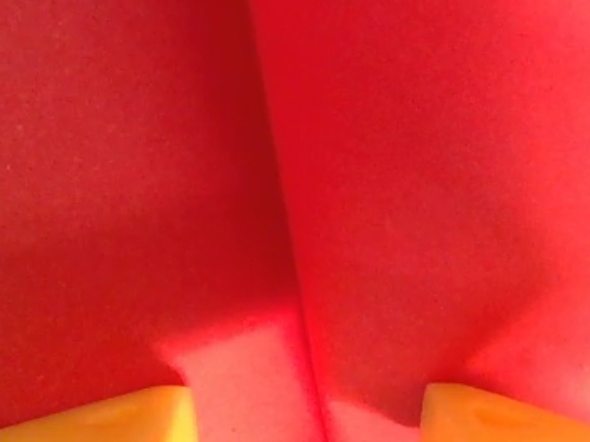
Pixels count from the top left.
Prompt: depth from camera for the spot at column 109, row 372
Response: It's 8.1 cm away.

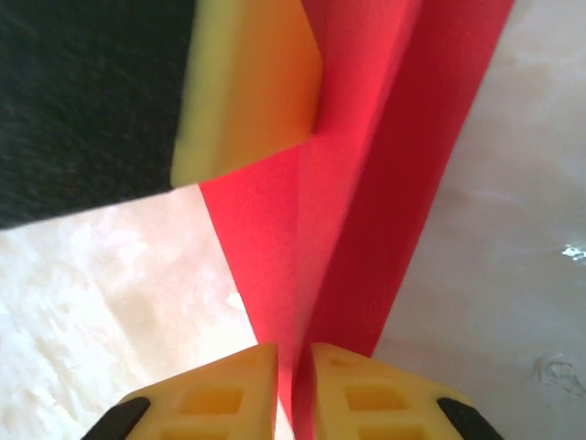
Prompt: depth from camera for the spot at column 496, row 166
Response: It's 7.8 cm away.

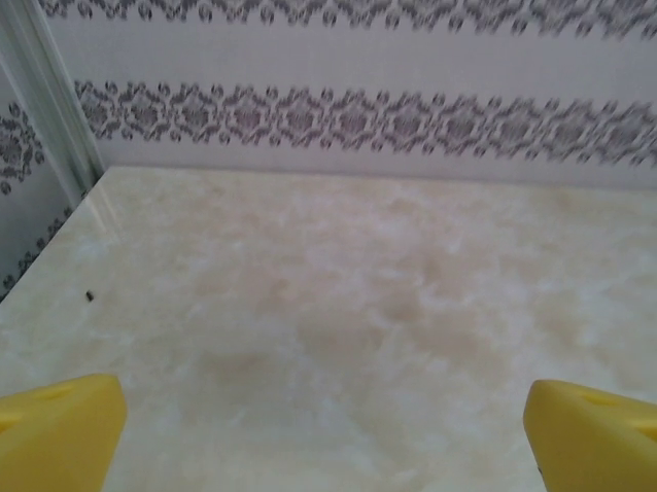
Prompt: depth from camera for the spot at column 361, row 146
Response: It's 46.0 cm away.

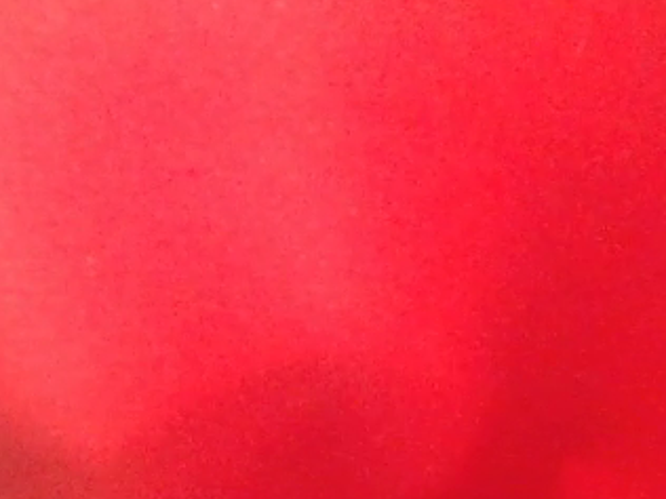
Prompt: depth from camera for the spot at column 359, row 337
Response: It's 7.9 cm away.

